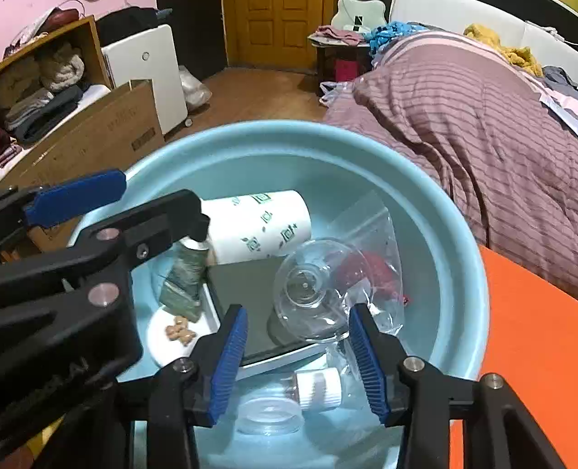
**Question:** Report the depth value at the white cap at (x=318, y=388). Report lengths in cm.
**Answer:** approx. 15.6 centimetres

**Question:** Report the depth value at the light blue basin at (x=450, y=242). Report lengths in cm.
**Answer:** approx. 14.9 centimetres

**Question:** Report the depth value at pixel (x=243, y=58). Report lengths in cm.
**Answer:** approx. 214.9 centimetres

**Question:** Report the depth value at pixel (x=301, y=74). Report lengths in cm.
**Answer:** approx. 199.5 centimetres

**Question:** Report the depth value at pixel (x=241, y=51). Report lengths in cm.
**Answer:** approx. 210.0 centimetres

